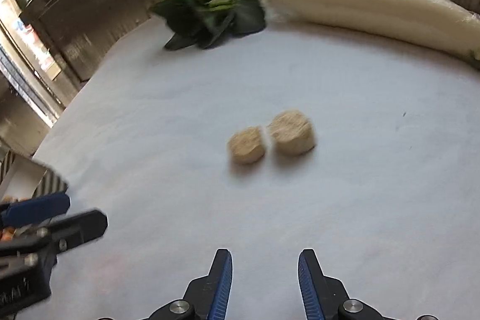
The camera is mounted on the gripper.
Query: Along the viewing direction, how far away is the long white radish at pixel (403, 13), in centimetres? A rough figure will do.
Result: 20 centimetres
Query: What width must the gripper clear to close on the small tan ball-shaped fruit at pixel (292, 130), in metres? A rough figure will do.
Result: 0.03 metres
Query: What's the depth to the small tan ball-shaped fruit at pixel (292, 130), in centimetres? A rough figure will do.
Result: 17 centimetres
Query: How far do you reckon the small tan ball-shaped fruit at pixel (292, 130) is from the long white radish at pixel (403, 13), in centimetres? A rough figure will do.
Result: 20 centimetres
